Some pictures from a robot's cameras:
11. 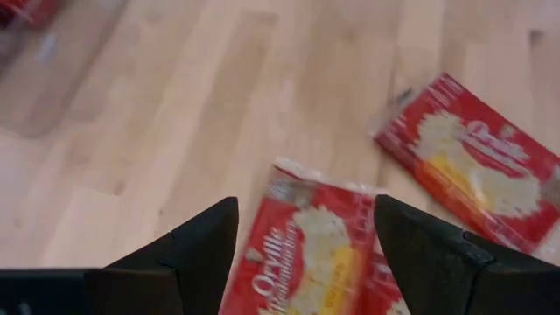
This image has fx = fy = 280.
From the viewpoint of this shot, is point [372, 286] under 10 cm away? no
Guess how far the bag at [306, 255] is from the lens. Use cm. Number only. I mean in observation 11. 23.1
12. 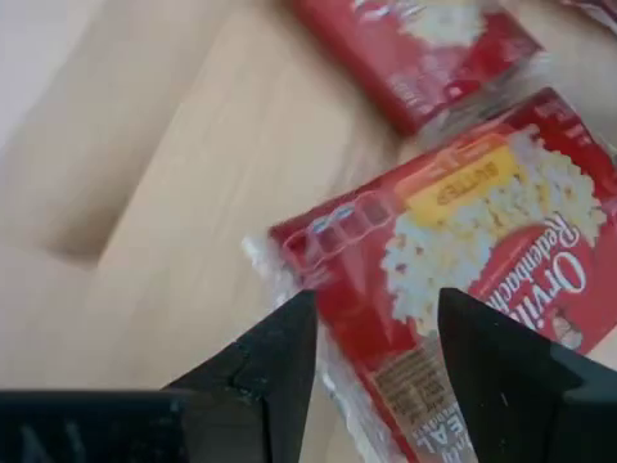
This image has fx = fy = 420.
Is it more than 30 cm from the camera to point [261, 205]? no
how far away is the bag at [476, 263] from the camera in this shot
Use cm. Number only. 15.4
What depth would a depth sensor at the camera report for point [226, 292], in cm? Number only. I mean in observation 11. 22.7
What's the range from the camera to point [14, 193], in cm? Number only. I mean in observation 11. 27.2
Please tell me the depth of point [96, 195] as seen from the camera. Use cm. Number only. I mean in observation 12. 15.2
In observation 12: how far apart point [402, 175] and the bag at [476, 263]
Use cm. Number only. 4.4
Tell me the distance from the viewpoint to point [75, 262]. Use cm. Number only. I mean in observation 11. 24.8
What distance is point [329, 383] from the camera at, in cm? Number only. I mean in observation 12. 14.4
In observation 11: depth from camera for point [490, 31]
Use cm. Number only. 31.6
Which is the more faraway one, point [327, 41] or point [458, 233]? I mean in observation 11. point [327, 41]
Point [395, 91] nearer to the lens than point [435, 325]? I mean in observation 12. no
